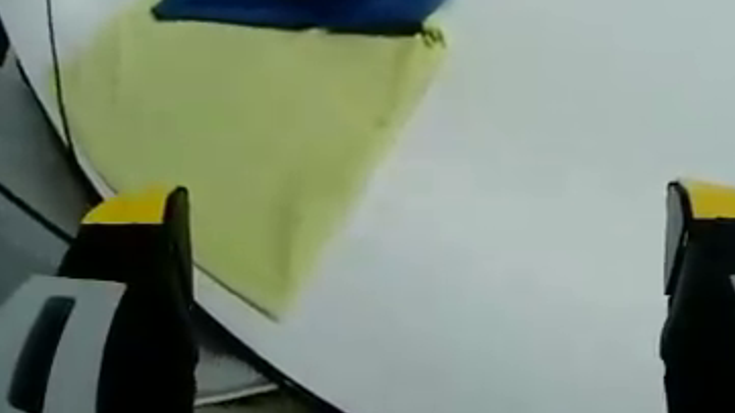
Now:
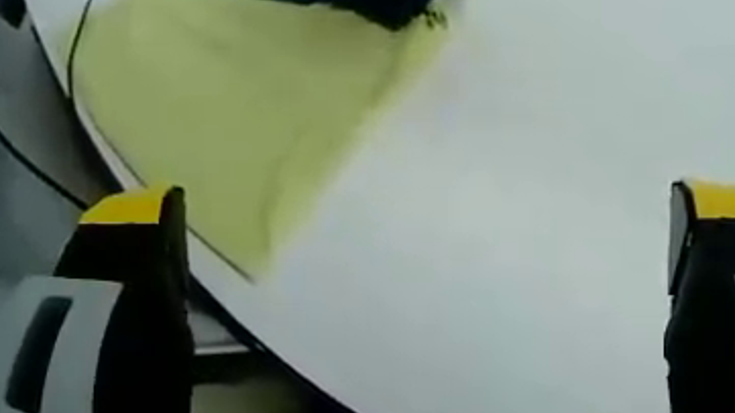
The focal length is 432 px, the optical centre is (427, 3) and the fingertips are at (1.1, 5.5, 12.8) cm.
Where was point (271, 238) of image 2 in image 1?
[291, 273]
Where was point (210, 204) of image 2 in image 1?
[225, 241]
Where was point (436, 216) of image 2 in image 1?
[453, 237]
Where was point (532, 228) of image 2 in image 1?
[545, 241]
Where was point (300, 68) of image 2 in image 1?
[301, 96]
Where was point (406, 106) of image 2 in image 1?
[411, 129]
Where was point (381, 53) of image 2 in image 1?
[382, 76]
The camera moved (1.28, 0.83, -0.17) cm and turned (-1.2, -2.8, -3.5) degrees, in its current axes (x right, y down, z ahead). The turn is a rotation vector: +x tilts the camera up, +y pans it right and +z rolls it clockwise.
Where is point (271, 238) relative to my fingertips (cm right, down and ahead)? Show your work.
Same point in image 1: (291, 273)
Lens distortion: too large to triangulate
Depth by eye ≈ 20.0 cm
Right of the camera ≈ -8.5 cm
Down from the camera ≈ 12.8 cm
Offset = (right, down, depth) - fingertips = (-8.5, 12.8, 20.0) - (1.1, 5.5, 12.8) = (-9.6, 7.3, 7.2) cm
If I closed now, would that point be between the fingertips? no
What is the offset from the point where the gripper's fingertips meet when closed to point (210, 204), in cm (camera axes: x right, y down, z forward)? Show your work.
Same point in image 1: (225, 241)
Lens distortion: too large to triangulate
Depth by eye ≈ 21.6 cm
Right of the camera ≈ -13.0 cm
Down from the camera ≈ 12.1 cm
Offset = (right, down, depth) - fingertips = (-13.0, 12.1, 21.6) - (1.1, 5.5, 12.8) = (-14.1, 6.6, 8.8) cm
If I closed now, would that point be between the fingertips? no
